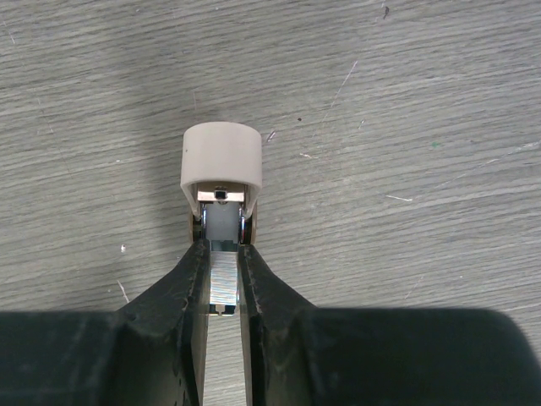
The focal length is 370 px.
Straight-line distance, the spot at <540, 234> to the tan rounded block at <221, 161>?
Roughly 16.2 centimeters.

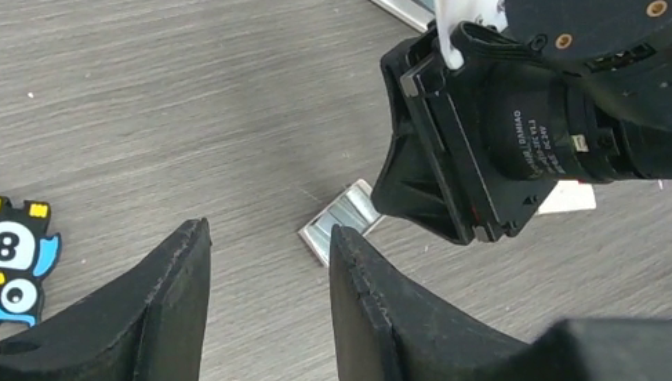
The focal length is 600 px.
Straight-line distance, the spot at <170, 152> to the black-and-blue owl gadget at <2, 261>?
Roughly 11.7 centimeters.

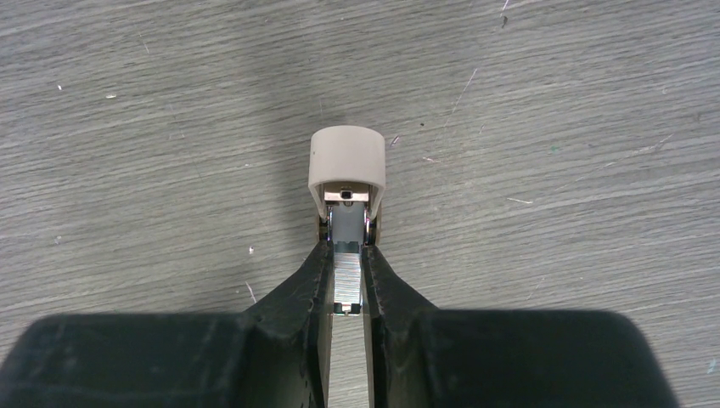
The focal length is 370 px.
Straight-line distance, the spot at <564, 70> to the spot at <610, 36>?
Roughly 2.2 centimeters.

